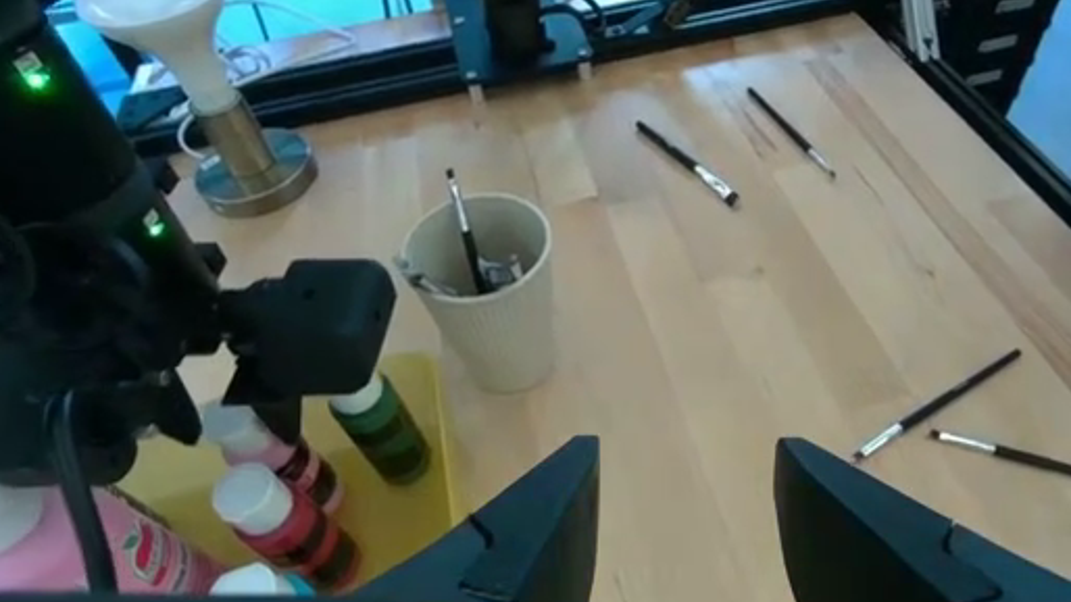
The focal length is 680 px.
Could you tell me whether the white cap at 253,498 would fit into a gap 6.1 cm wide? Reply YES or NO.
YES.
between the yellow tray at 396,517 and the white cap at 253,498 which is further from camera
The yellow tray.
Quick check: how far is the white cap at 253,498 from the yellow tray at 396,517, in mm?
Around 105 mm.
